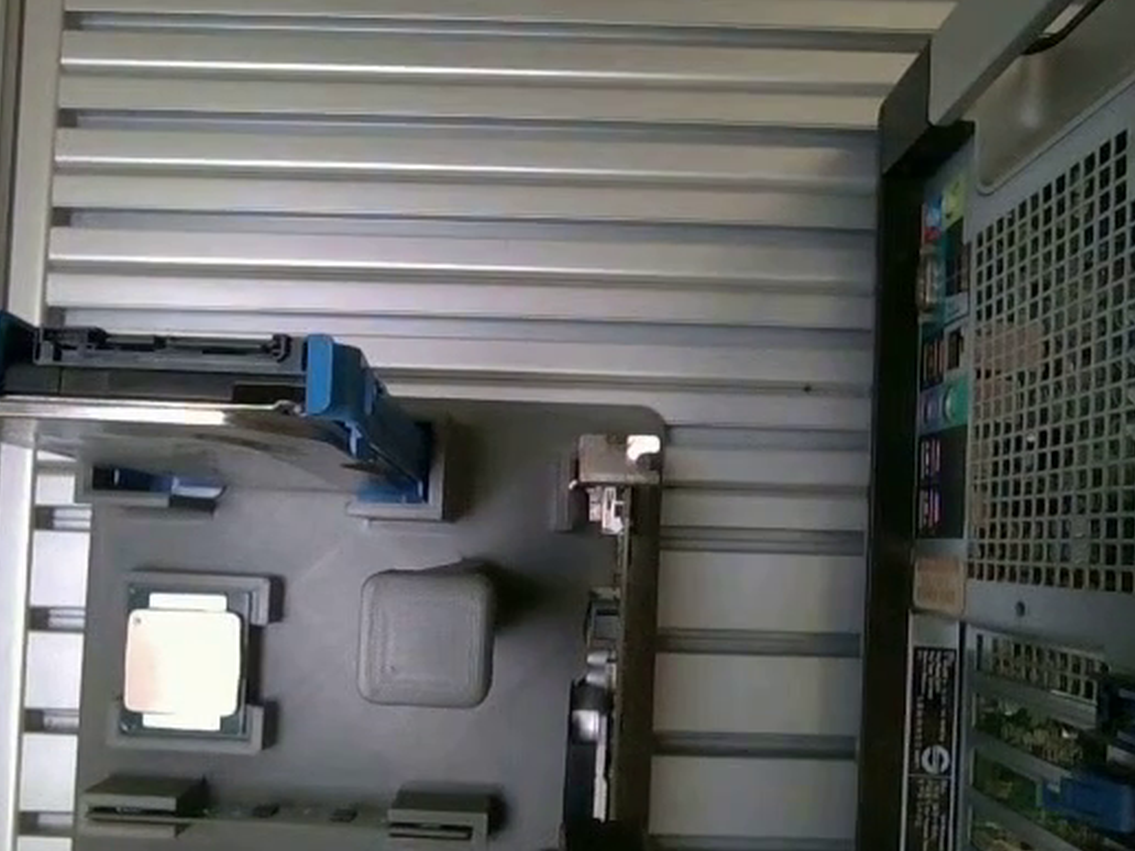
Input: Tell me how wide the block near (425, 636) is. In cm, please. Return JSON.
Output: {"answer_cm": 2.9}
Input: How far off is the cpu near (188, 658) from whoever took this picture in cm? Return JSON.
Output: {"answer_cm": 31.5}
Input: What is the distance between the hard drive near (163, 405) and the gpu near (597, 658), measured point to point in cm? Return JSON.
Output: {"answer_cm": 14.1}
